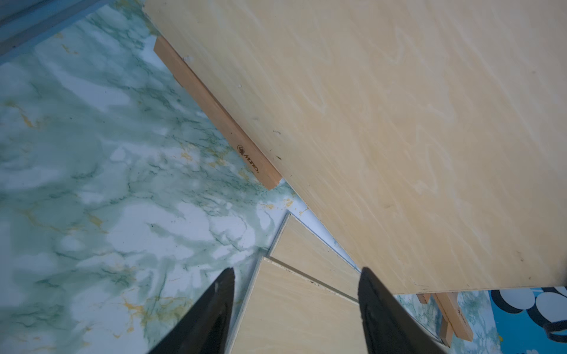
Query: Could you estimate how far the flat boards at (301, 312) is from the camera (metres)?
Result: 0.256m.
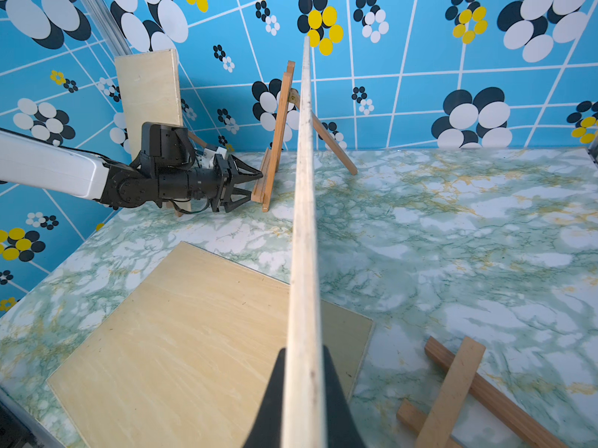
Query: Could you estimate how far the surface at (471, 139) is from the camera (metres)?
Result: 0.603m.
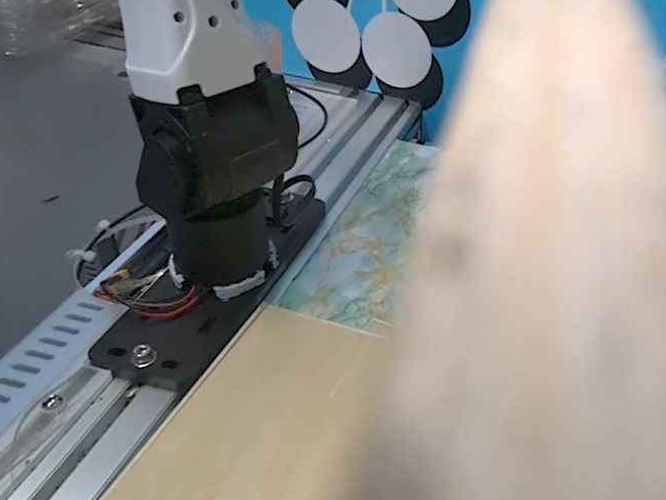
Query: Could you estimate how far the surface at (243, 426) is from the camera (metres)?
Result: 0.412m.
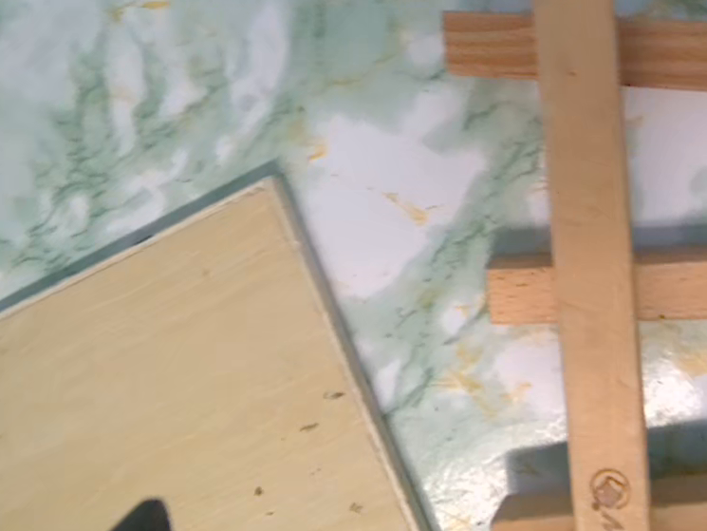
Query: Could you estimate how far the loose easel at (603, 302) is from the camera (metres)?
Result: 0.166m.
